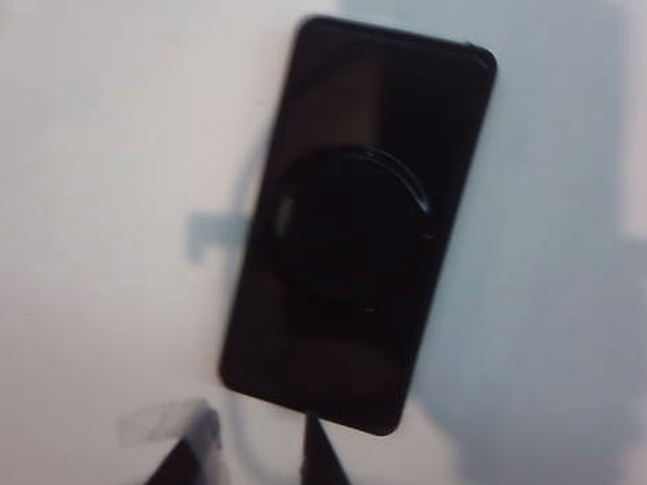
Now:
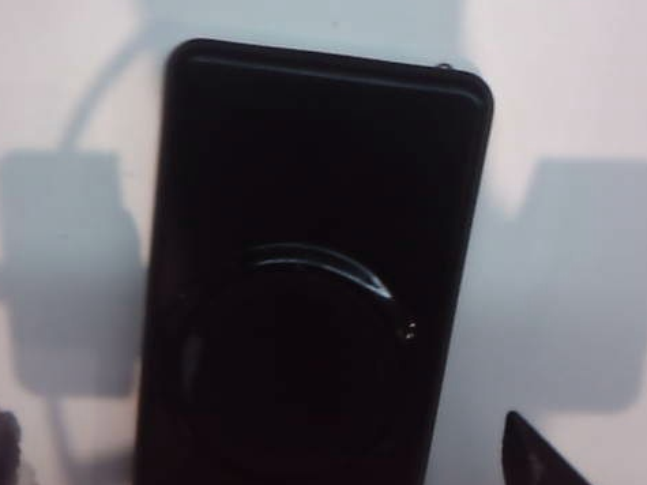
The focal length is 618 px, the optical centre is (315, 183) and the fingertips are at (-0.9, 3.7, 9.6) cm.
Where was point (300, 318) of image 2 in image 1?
[358, 194]
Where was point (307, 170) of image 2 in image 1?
[374, 101]
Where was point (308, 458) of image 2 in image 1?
[350, 291]
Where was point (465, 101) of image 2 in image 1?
[477, 65]
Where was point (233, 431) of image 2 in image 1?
[304, 265]
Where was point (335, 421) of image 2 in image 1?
[371, 268]
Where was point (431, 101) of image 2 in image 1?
[456, 62]
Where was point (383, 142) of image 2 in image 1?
[423, 87]
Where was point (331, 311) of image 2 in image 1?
[379, 192]
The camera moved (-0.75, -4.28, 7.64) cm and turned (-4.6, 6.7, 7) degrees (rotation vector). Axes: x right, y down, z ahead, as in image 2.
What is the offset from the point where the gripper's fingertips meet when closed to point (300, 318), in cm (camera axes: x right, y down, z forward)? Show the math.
Match in image 1: (358, 194)
Lens distortion: small
With the camera's turn undone = (358, 194) rotated by (4.6, -6.7, -7) degrees = (284, 144)
Shift in y = 144 - 318 = -174 px
Pixels from centre = 144 - 183 = -39 px
Depth = (focal length * move down - pixels from centre * move ahead) / shift = (618 * (-4.28) - (-39) * 7.64) / (-174) = (-2645.04 - (-297.96)) / (-174) = -2347.08 / (-174) = 13.5 cm
Right of the camera = (x - centre x) * depth / focal length = (300 - 315) * 13.5 / 618 = -0.3 cm
Down from the camera = (y - centre y) * depth / focal length = (318 - 183) * 13.5 / 618 = 2.9 cm
From the fingertips = (right, down, depth) - fingertips = (-0.3, 2.9, 13.5) - (-0.9, 3.7, 9.6) = (0.6, -0.8, 3.9) cm
Between the fingers? no
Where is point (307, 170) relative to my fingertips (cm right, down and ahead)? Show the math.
Match in image 1: (374, 101)
Lens distortion: small
With the camera's turn undone = (374, 101) rotated by (4.6, -6.7, -7) degrees = (288, 48)
Shift in y = 48 - 170 = -122 px
Pixels from centre = 48 - 183 = -135 px
Depth = (focal length * move down - pixels from centre * move ahead) / shift = (618 * (-4.28) - (-135) * 7.64) / (-122) = (-2645.04 - (-1031.4)) / (-122) = -1613.64 / (-122) = 13.2 cm
Right of the camera = (x - centre x) * depth / focal length = (307 - 315) * 13.2 / 618 = -0.2 cm
Down from the camera = (y - centre y) * depth / focal length = (170 - 183) * 13.2 / 618 = -0.3 cm
From the fingertips = (right, down, depth) - fingertips = (-0.2, -0.3, 13.2) - (-0.9, 3.7, 9.6) = (0.7, -4.0, 3.6) cm
Between the fingers? no
